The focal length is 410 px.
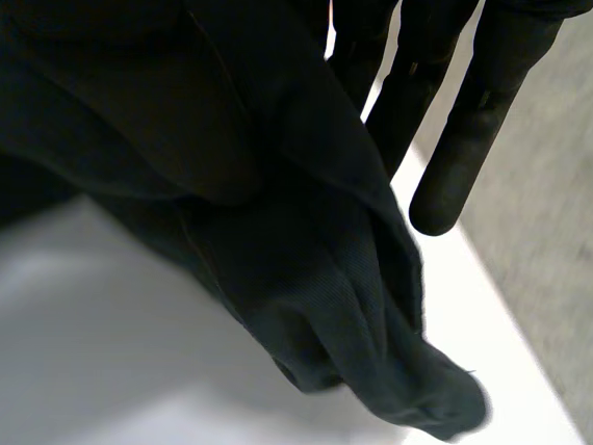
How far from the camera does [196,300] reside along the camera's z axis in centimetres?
27.7

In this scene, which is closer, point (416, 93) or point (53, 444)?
point (416, 93)

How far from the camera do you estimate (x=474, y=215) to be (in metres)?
0.522

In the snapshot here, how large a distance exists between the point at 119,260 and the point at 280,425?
153 millimetres

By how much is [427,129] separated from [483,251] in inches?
6.95

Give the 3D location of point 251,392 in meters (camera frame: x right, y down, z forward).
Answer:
(-0.030, 0.114, 0.275)

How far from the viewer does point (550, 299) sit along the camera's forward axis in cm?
47.8

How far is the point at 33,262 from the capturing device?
0.231 metres

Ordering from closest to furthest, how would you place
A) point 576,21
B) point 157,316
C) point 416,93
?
point 416,93 < point 157,316 < point 576,21

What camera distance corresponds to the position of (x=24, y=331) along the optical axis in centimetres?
21.7

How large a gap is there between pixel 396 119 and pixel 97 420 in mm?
214

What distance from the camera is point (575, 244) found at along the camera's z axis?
45.8 cm

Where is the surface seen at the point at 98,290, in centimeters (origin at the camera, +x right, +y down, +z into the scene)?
(-11.7, 4.0, 24.5)

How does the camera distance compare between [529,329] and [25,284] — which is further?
[529,329]

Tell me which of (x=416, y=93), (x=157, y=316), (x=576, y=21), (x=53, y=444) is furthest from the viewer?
(x=576, y=21)

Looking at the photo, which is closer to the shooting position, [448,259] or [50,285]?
[50,285]

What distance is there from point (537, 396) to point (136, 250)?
437 millimetres

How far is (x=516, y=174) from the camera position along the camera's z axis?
0.489 metres

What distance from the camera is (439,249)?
0.448 metres

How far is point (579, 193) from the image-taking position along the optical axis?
452mm

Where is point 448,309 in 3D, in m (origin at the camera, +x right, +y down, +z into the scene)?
(0.154, 0.088, 0.409)

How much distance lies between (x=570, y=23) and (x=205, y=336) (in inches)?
19.71

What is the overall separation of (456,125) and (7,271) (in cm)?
23.3
